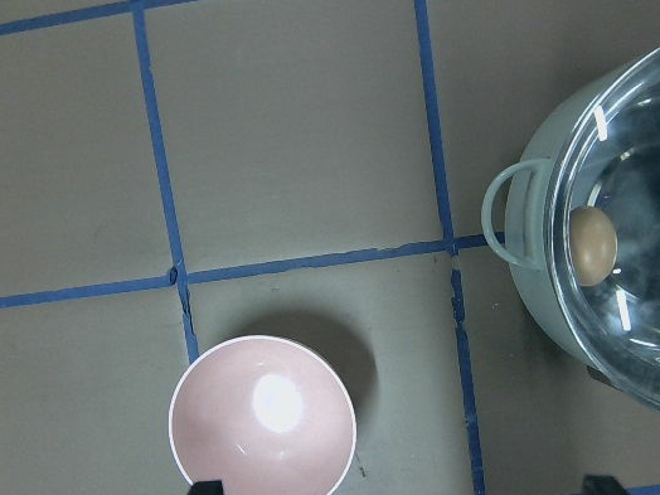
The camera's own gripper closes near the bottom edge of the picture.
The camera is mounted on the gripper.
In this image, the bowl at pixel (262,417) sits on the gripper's left.
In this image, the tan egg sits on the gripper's right.
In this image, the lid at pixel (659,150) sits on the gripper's right.
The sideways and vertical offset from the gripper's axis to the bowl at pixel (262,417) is 96 millimeters to the left and 102 millimeters down.
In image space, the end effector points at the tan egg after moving up.
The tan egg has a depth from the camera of 419 millimeters.
